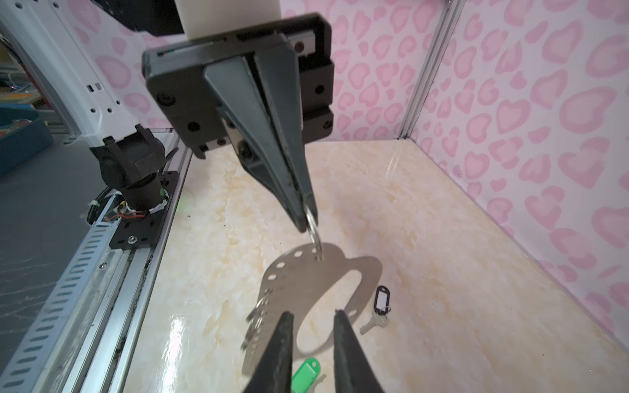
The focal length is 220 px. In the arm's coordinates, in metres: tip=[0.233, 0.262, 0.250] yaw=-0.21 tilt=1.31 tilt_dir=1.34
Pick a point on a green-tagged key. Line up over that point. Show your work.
Green-tagged key: at (306, 372)
Where the gripper would land: below the image
Offset right in the image ≈ 0.016 m
Offset up in the image ≈ 0.034 m
Image right, in the arm's axes = (cos(yaw), sin(yaw)) = (cos(-0.21), sin(-0.21)) = (0.978, -0.208)
Image up, in the arm's axes = (-sin(yaw), cos(yaw)) = (0.208, 0.978)
Move = offset right × image right + offset up × image up = 0.016 × (0.978, -0.208) + 0.034 × (0.208, 0.978) = (0.023, 0.030) m
Target = tip + move = (0.233, 0.262) + (0.023, 0.030) = (0.256, 0.292) m
Length of the move = √(0.023² + 0.030²) = 0.038 m
Lined up to begin with (within 0.02 m)? 0.038 ≥ 0.02, so no
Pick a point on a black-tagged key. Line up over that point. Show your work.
Black-tagged key: at (381, 301)
Where the gripper would land: below the image
Offset right in the image ≈ 0.135 m
Offset up in the image ≈ 0.123 m
Image right, in the arm's axes = (cos(yaw), sin(yaw)) = (cos(-0.21), sin(-0.21)) = (0.978, -0.208)
Image up, in the arm's axes = (-sin(yaw), cos(yaw)) = (0.208, 0.978)
Move = offset right × image right + offset up × image up = 0.135 × (0.978, -0.208) + 0.123 × (0.208, 0.978) = (0.158, 0.092) m
Target = tip + move = (0.233, 0.262) + (0.158, 0.092) = (0.391, 0.354) m
Length of the move = √(0.158² + 0.092²) = 0.183 m
Lined up to begin with (within 0.02 m)? 0.183 ≥ 0.02, so no
